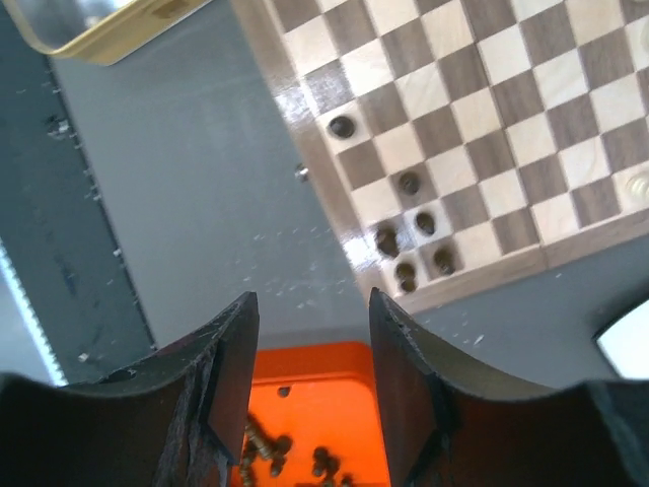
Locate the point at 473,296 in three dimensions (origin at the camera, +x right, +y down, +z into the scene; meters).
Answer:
(0.130, 0.044, 0.348)

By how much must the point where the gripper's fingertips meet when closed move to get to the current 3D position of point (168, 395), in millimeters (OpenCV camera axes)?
(-21, 3, -87)

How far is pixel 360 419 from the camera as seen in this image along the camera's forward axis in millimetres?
397

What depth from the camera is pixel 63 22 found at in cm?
30.9

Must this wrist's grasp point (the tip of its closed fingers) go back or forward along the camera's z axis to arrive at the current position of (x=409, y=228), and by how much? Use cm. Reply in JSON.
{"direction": "forward", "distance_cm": 16.2}

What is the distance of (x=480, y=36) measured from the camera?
0.267 meters

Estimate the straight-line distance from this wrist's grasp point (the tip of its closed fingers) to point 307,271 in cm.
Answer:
21.1

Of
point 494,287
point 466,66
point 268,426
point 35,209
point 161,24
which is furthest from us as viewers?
point 268,426

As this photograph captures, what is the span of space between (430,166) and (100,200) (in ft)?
0.957

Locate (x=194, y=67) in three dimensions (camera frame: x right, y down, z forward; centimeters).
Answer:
(-10.5, -14.5, 31.9)

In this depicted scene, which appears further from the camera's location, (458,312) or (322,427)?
(322,427)

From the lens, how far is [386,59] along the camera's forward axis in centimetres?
27.8

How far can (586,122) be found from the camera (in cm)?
27.5

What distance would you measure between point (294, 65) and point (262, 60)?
0.96 inches

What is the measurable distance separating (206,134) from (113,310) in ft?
0.662

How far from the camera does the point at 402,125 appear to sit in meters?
0.290

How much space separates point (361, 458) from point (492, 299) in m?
0.215

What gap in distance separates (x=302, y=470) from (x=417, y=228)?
29.5cm

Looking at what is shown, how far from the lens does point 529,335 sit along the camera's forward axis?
0.353m

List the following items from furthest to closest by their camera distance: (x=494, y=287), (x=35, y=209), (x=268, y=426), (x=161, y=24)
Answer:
(x=268, y=426) > (x=35, y=209) > (x=494, y=287) > (x=161, y=24)

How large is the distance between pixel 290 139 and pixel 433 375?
28.0 cm

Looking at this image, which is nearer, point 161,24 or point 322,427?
point 161,24

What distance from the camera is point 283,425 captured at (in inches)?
16.18

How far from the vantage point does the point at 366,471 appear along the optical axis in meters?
0.416

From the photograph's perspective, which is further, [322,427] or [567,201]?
[322,427]

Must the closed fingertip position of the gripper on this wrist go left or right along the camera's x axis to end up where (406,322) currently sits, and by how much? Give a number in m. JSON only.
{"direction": "right", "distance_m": 0.027}

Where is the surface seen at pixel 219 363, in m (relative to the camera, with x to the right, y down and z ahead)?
(-0.023, 0.026, 0.089)
